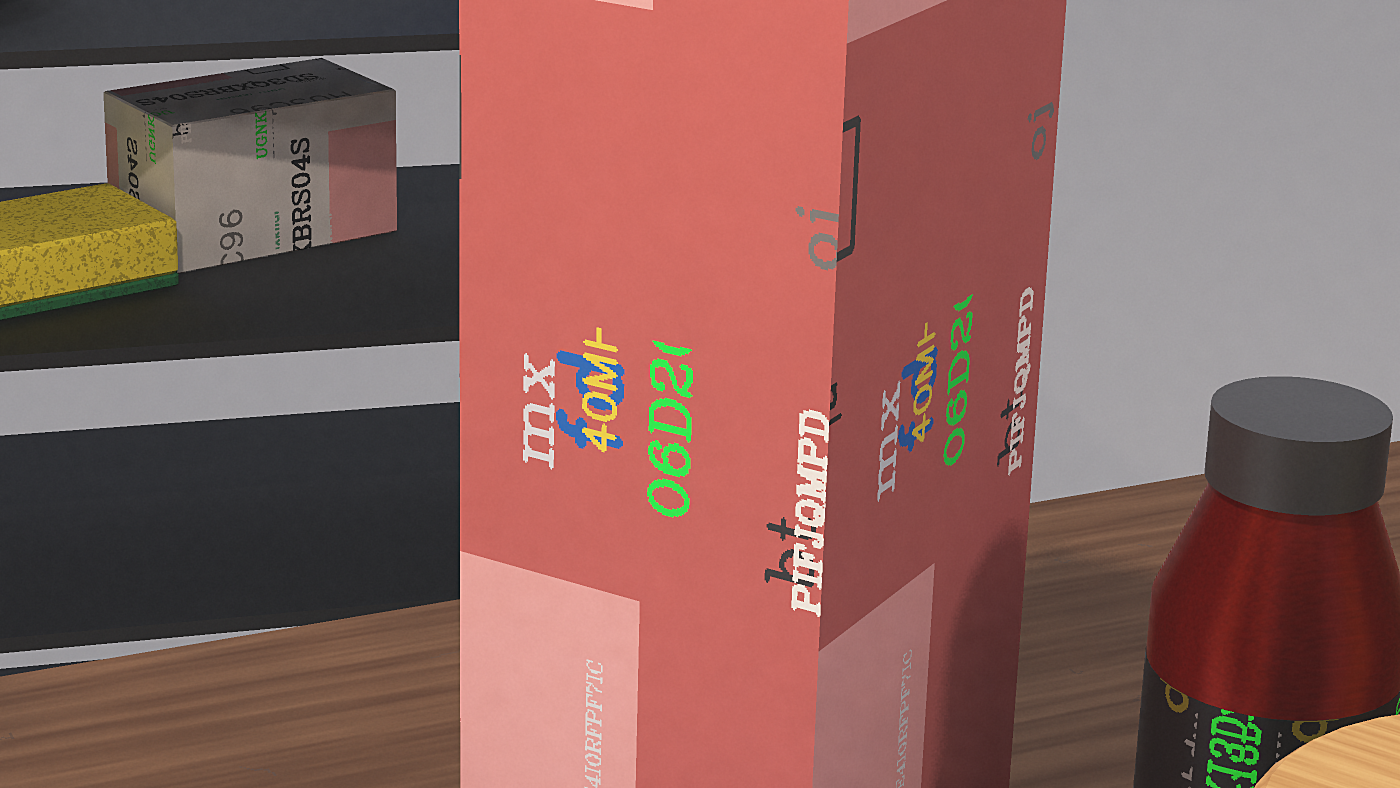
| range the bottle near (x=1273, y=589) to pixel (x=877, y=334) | 8.3cm. |
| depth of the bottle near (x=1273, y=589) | 49.7cm. |
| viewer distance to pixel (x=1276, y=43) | 415.4cm. |
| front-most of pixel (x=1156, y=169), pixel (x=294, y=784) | Pixel (x=294, y=784). |
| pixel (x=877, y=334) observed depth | 47.0cm. |
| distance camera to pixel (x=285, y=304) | 140.0cm. |
